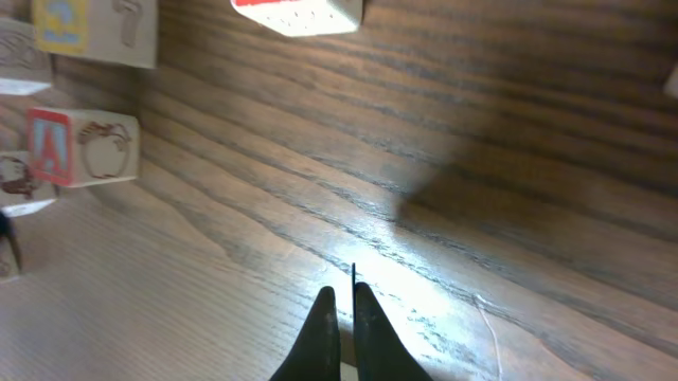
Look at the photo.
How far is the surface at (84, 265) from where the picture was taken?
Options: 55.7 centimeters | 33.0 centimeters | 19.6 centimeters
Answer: 19.6 centimeters
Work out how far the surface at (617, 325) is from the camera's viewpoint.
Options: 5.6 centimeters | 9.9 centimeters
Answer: 9.9 centimeters
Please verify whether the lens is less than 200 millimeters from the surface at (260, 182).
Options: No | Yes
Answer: Yes
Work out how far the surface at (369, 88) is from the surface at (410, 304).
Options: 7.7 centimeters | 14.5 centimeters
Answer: 7.7 centimeters
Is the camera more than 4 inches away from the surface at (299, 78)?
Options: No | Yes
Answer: Yes
